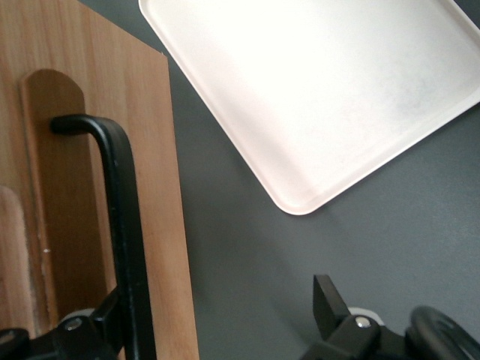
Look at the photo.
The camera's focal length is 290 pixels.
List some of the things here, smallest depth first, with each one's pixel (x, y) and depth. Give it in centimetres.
1. wooden board with handle: [121, 79]; 18.5 cm
2. white plastic tray: [315, 96]; 34.4 cm

